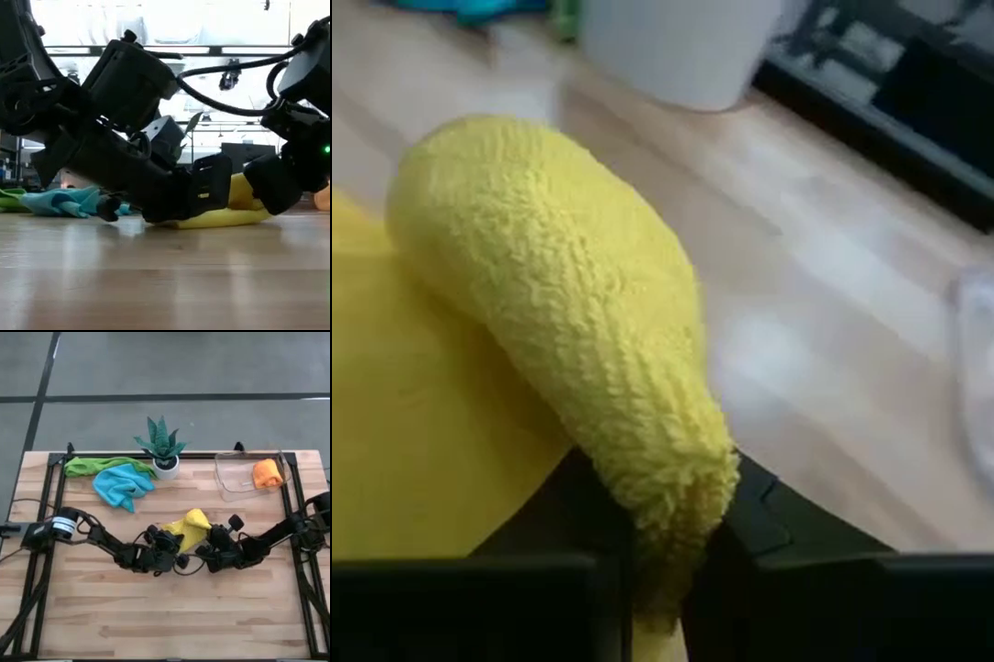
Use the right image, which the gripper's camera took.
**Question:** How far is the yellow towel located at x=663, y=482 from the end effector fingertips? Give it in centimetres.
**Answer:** 3.7 centimetres

